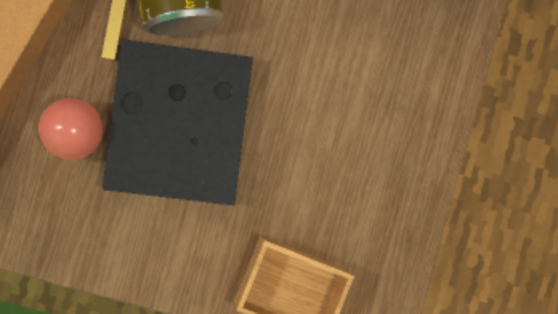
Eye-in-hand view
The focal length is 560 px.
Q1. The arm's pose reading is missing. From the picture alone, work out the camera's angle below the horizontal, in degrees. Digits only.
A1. 82

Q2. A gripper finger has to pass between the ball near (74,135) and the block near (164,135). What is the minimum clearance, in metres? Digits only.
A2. 0.006

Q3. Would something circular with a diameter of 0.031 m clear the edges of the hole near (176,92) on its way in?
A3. nope

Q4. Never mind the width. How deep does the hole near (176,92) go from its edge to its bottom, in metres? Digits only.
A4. 0.007

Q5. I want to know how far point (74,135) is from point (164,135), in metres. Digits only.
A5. 0.083

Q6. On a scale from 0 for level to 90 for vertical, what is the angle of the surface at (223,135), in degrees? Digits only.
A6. 0

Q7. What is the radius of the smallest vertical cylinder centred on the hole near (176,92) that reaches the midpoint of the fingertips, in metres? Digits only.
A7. 0.123

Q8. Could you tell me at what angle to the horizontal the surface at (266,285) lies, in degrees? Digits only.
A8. 0

